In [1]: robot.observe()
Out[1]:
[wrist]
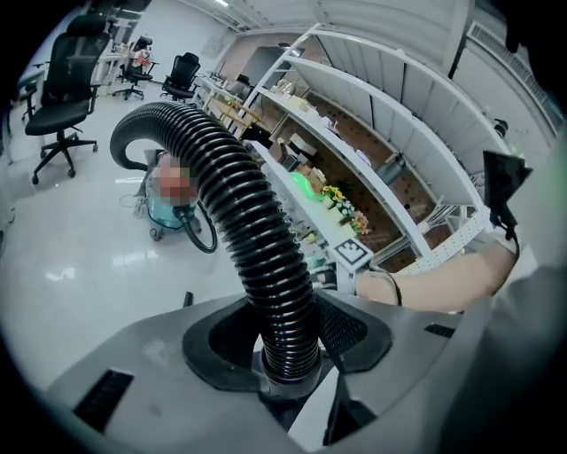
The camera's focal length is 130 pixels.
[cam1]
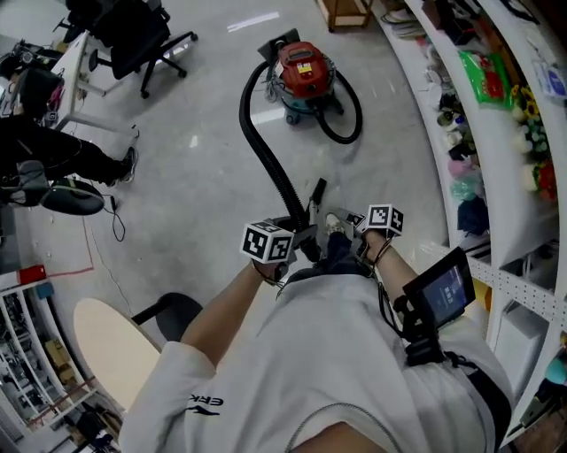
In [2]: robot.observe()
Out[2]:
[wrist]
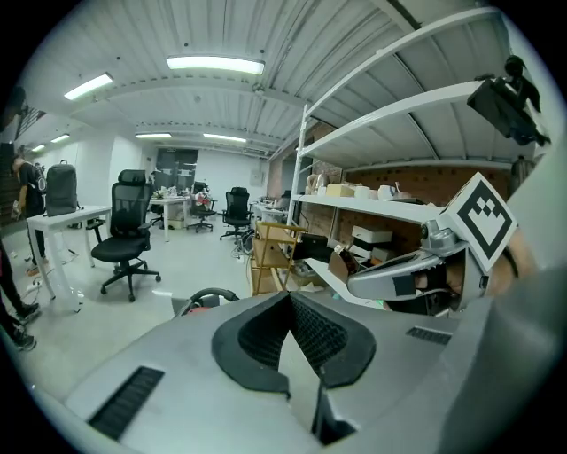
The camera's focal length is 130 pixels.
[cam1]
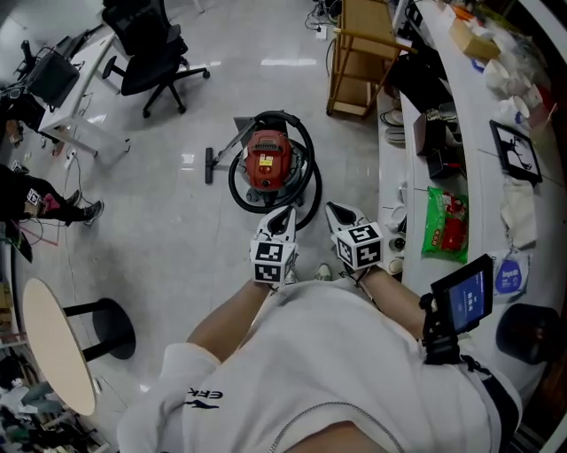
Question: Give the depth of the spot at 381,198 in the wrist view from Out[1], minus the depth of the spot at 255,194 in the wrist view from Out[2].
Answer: -411.2 cm

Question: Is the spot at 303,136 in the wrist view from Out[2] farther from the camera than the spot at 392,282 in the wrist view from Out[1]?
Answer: Yes

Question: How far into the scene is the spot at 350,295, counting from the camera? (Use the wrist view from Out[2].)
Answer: 56.4 cm

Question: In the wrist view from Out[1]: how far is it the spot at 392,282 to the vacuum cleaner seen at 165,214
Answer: 97.4 cm

